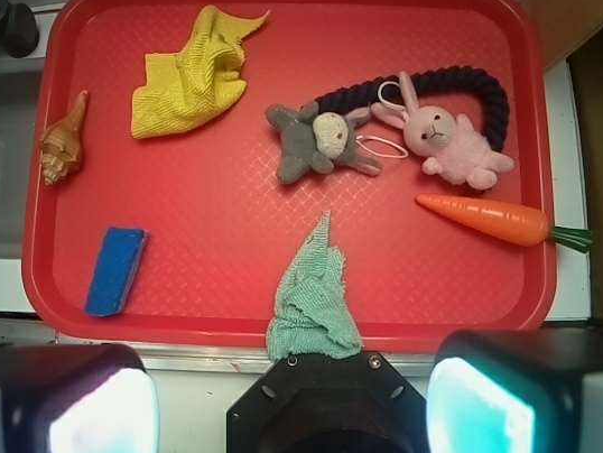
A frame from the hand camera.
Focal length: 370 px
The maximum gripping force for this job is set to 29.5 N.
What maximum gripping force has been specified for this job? The maximum gripping force specified is 29.5 N.
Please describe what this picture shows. The picture shows a tray seen from above, holding two cloths, two small plush animals, a length of dark rope, a seashell, a rectangular block resembling a sponge, and a toy carrot that extends past its edge.
How far back from the lens is the tray at <216, 218>? Report lengths in cm. Roughly is fine. Roughly 28 centimeters
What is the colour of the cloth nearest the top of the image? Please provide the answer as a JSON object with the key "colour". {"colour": "yellow"}
what depth is the point at <272, 54> at
Report lengths in cm. Roughly is fine. Roughly 30 centimeters
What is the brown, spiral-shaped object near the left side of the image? It is a seashell.
Guess how far the blue sponge at <116, 270> is from the lens. Report lengths in cm. Roughly is fine. Roughly 26 centimeters
Say the depth of the point at <279, 195>. Report lengths in cm. Roughly is fine. Roughly 28 centimeters
